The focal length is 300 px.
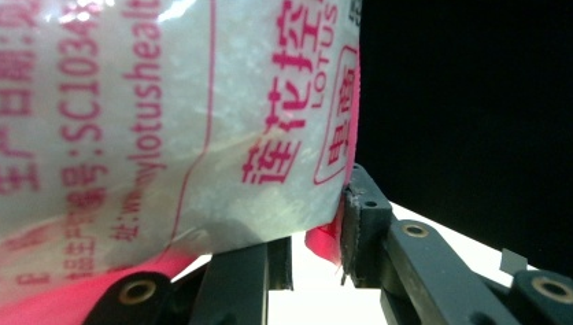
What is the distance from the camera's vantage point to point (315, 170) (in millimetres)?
68

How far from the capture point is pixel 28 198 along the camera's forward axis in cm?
4.5

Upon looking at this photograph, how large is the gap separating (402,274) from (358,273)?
1.8cm

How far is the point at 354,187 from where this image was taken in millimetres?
85

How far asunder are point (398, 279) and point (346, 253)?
0.017m

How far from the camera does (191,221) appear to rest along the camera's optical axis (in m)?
0.060

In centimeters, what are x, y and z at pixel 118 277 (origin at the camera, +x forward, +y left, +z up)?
(6.1, 3.5, -2.4)

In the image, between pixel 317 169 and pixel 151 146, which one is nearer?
pixel 151 146

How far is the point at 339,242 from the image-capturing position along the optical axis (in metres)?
0.087

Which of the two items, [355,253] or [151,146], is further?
[355,253]

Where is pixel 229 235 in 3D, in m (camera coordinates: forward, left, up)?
(0.066, 0.013, -0.016)

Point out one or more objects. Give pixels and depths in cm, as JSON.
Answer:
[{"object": "bag", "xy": [166, 115], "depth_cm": 4.7}]

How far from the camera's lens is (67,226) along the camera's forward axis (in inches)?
1.96

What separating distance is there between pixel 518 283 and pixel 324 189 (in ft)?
0.139

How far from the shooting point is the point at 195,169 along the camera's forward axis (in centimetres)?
5.4

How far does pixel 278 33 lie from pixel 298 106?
0.014 meters

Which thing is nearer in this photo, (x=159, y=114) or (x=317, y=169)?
(x=159, y=114)

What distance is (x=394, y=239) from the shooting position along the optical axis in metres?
0.069
